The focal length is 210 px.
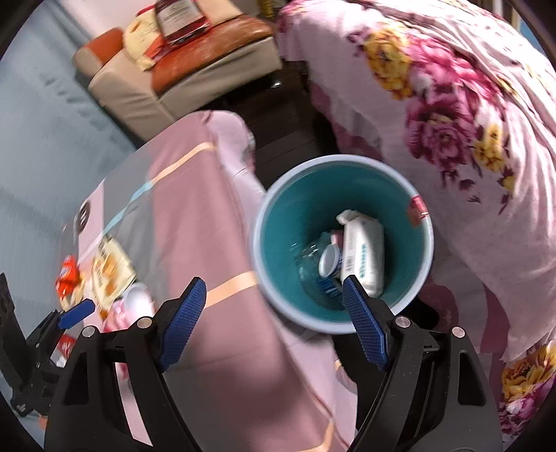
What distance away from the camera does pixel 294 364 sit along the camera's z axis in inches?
7.13

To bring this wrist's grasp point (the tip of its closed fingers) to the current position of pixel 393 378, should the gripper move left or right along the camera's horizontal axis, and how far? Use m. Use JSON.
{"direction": "right", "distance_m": 0.035}

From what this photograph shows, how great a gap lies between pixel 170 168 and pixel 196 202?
95 millimetres

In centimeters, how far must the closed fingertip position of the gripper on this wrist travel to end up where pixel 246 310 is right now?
8.7

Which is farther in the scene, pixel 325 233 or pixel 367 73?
pixel 325 233

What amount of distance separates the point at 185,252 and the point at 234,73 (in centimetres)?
99.4

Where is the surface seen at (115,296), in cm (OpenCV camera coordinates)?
(-21.3, 9.6, 21.6)

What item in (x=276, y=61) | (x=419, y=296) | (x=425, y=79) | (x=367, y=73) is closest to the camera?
(x=425, y=79)

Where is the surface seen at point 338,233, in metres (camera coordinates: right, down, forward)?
(0.121, 0.017, 0.392)

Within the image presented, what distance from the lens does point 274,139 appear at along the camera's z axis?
95.9cm

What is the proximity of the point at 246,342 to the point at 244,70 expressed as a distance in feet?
3.633

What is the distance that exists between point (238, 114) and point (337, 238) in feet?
3.246

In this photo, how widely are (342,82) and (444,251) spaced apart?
0.372m

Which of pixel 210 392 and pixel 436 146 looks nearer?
pixel 210 392

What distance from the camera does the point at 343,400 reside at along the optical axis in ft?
0.855

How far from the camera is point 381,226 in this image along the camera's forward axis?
35.2 cm

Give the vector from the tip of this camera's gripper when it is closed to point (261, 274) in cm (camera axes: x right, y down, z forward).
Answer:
(-1.7, 2.3, 12.1)

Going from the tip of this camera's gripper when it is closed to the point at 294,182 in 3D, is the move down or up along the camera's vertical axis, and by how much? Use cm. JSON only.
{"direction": "up", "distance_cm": 9.7}

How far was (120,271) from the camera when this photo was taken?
0.775 feet

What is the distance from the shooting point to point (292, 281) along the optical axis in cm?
37.6

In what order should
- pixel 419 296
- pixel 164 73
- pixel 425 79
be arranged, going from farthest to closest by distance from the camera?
pixel 164 73
pixel 419 296
pixel 425 79

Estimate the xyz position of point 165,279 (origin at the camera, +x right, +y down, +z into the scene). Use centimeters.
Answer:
(-13.4, 6.7, 23.2)

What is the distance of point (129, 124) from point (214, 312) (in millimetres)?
1139

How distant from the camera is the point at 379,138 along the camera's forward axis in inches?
14.20

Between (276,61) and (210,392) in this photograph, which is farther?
(276,61)

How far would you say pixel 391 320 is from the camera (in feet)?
0.238

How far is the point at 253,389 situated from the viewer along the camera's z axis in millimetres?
165
